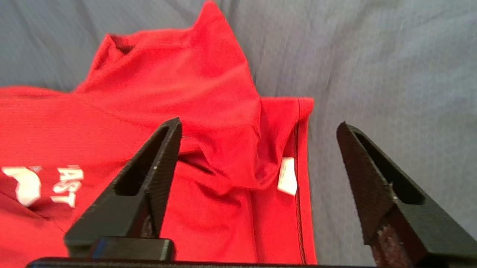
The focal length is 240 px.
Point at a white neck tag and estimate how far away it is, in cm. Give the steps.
Pixel: (287, 181)
Endpoints: (286, 193), (291, 157)
Size in the image = √((291 − 286)² + (193 − 157)²) = 36 px
Real size ≈ 3.0 cm
Distance = focal length × real size / size in the image = 240 × 3.0 / 36 = 20.0 cm
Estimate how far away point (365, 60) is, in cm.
23.7
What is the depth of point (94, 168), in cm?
23.2
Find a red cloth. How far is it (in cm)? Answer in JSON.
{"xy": [208, 148], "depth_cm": 20.9}
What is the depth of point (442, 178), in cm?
19.3
